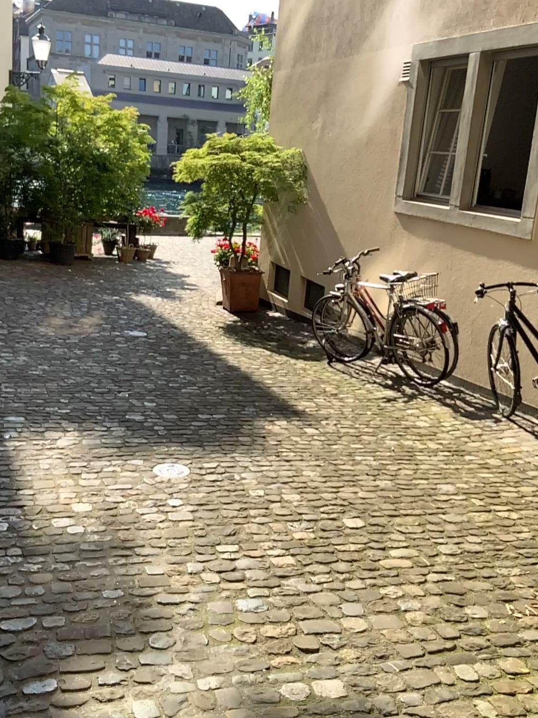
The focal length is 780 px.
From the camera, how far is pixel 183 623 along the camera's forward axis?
2645 millimetres

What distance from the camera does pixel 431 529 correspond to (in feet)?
11.8

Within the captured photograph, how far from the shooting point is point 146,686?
2.31m

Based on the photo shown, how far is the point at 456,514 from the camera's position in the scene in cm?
378

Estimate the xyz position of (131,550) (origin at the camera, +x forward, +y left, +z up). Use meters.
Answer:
(3.11, 0.54, -0.76)

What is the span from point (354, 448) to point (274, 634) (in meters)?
2.10

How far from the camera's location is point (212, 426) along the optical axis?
194 inches

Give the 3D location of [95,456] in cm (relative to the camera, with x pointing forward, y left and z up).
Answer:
(417, 93, -52)

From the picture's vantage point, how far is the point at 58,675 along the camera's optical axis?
231 cm

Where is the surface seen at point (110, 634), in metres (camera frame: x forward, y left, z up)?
(2.53, 0.51, -0.89)

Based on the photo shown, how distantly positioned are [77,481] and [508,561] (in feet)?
6.54

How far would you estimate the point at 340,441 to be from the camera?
15.6 ft

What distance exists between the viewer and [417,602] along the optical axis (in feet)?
9.61

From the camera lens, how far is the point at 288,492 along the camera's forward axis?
3.89 metres
